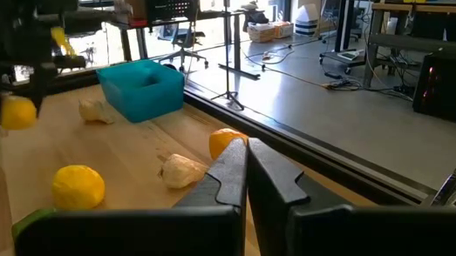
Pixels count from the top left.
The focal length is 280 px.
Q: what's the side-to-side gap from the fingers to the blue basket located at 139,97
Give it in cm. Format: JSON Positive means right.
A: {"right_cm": -15.5}
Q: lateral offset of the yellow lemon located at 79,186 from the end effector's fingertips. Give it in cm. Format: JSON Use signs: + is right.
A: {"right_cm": -16.5}
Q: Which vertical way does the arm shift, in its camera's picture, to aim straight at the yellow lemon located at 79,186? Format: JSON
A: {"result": "down"}
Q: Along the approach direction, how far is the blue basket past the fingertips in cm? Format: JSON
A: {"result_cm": 36.1}
